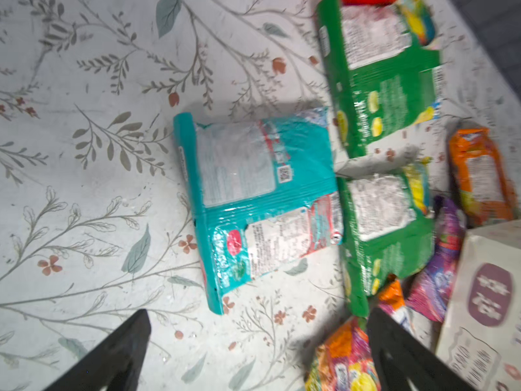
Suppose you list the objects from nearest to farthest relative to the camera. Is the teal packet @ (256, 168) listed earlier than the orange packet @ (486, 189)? yes
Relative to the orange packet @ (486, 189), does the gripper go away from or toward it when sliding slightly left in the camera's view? away from
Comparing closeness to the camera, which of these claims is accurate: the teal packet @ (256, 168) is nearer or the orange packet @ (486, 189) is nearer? the teal packet is nearer
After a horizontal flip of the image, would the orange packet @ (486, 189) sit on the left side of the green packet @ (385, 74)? yes
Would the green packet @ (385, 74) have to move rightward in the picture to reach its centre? no
